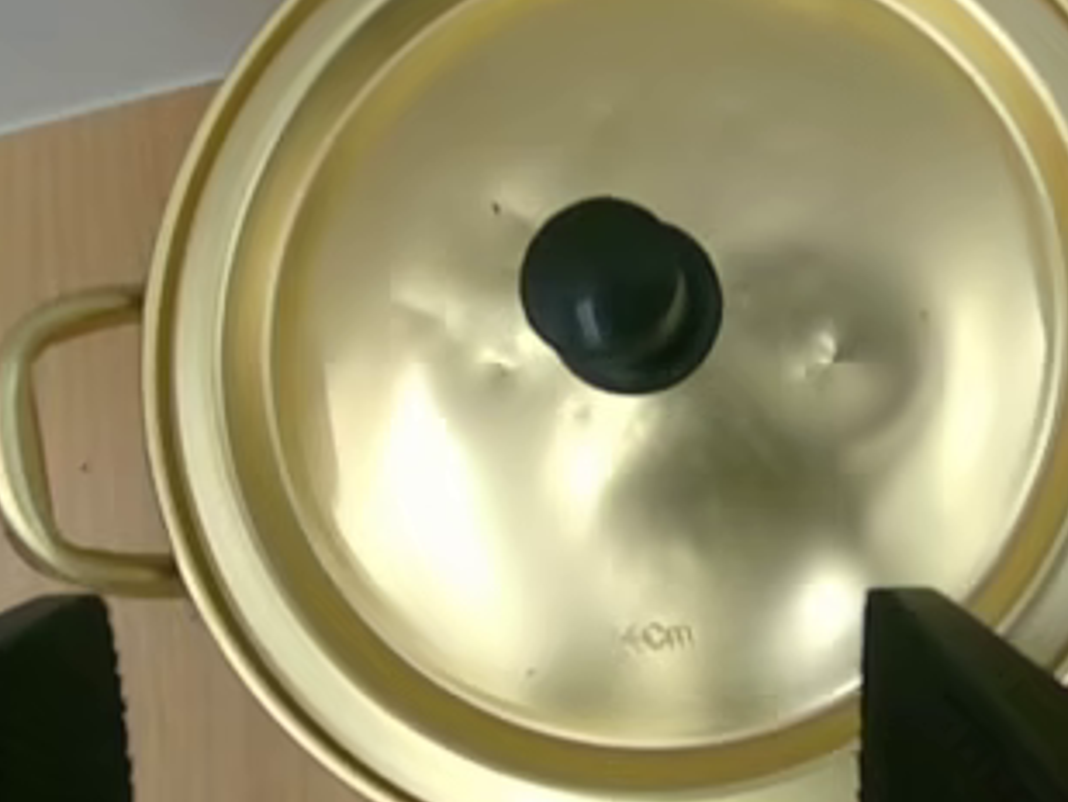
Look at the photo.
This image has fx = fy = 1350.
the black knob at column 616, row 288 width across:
3.1cm
